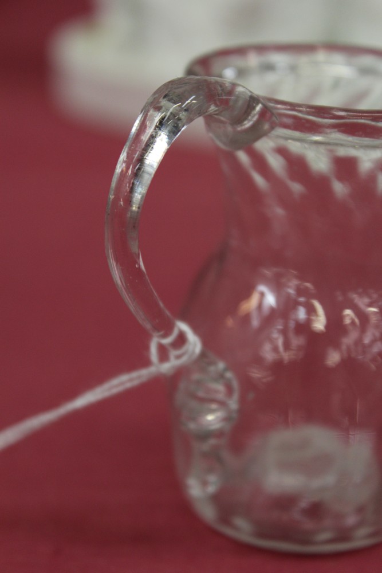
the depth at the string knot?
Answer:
18.8 centimeters
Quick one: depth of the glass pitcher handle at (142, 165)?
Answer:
16.9 centimeters
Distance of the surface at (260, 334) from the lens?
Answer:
19.2 centimeters
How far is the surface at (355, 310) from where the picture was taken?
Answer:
18.8 centimeters
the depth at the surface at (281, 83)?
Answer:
22.0 centimeters
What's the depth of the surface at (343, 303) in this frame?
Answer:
18.9 centimeters
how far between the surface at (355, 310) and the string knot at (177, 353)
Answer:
3.0 centimeters
